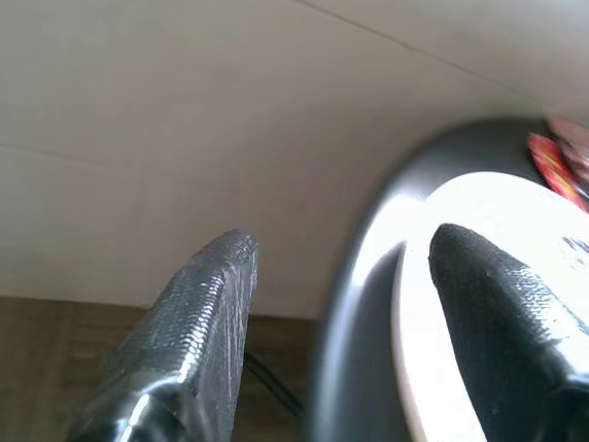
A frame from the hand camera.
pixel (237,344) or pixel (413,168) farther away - pixel (413,168)
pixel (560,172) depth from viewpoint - 354 mm
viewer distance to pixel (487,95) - 376 mm
